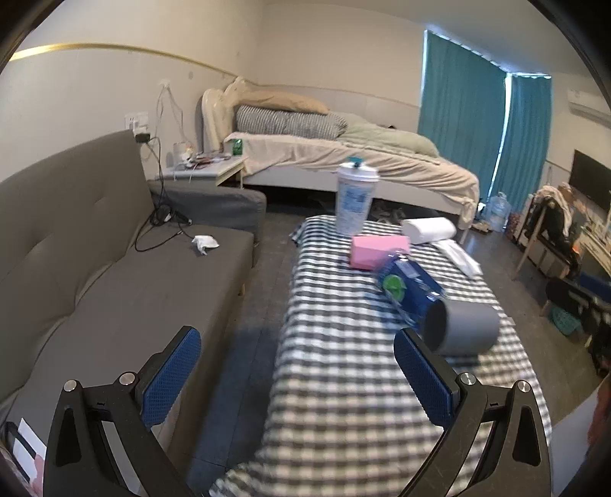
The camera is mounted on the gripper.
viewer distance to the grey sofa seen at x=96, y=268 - 57.7cm
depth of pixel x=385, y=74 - 212.4cm
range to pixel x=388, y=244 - 35.9cm
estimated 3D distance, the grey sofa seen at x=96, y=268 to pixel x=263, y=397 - 70.9cm
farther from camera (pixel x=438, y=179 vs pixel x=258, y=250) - pixel x=438, y=179
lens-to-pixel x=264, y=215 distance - 92.6cm
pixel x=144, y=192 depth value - 80.1cm
